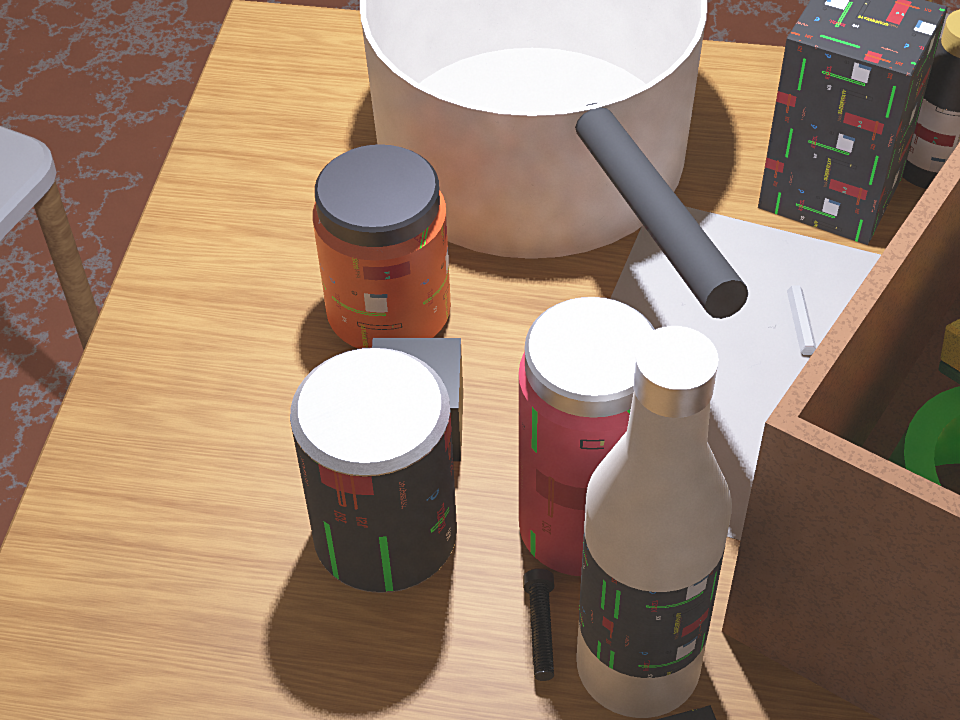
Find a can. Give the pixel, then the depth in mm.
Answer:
(377, 468), 675 mm

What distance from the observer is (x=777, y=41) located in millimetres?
2282

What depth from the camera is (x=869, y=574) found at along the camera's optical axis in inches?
25.11

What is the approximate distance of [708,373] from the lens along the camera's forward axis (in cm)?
54.9

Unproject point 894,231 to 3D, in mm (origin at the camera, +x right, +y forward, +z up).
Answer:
(250, 911, 77)

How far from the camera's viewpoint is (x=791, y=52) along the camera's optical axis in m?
0.830

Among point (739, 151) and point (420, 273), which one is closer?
point (420, 273)

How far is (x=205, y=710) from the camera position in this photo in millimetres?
720

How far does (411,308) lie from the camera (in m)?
0.827

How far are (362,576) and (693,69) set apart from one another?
34.7 cm

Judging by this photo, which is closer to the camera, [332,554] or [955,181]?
[955,181]

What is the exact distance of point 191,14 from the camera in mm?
2351

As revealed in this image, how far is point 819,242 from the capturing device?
2.972 feet

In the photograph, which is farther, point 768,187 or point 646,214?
point 768,187

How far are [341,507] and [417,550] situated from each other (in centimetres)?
5.3

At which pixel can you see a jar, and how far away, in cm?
(571, 417), 66.3 cm

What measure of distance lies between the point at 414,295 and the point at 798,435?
0.910 feet

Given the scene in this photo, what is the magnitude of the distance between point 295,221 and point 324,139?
7.5 centimetres

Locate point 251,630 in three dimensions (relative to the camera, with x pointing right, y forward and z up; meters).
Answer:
(-0.113, 0.747, -0.134)
